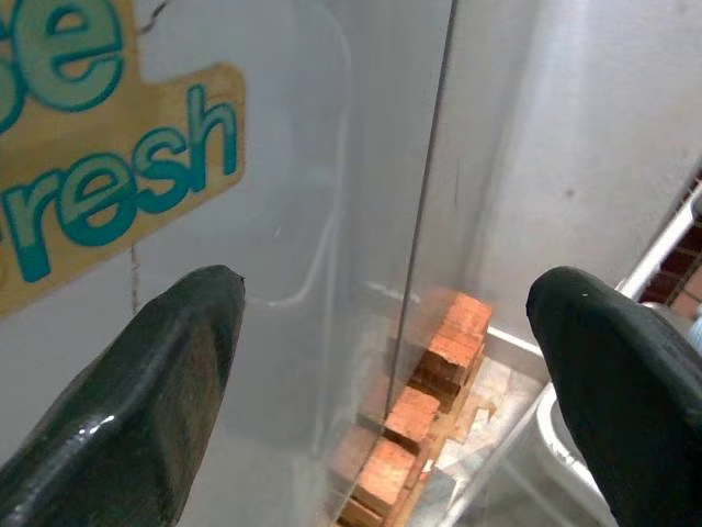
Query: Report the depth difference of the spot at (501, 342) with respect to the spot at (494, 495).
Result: 189 millimetres.
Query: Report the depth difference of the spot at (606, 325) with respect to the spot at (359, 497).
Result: -652 millimetres.
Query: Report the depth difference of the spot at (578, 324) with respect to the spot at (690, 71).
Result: -560 millimetres.
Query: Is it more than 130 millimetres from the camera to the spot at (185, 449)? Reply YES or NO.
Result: NO.
